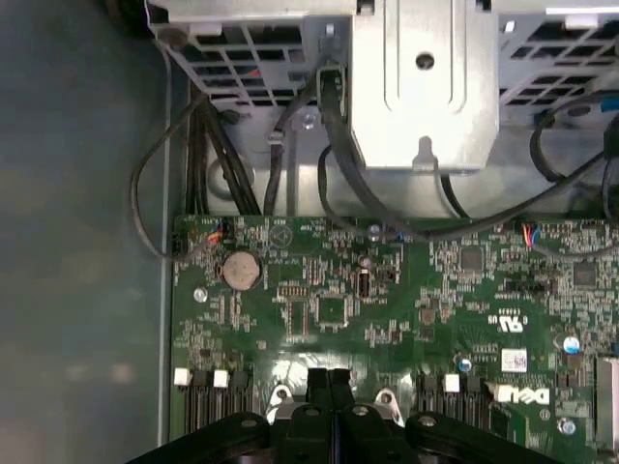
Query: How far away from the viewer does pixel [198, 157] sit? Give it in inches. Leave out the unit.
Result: 9.0
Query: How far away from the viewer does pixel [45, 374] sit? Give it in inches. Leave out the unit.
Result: 4.7
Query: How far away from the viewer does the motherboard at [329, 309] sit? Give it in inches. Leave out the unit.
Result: 8.1
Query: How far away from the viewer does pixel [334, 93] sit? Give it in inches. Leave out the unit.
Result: 5.7
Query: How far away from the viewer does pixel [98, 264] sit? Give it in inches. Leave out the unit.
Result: 5.9
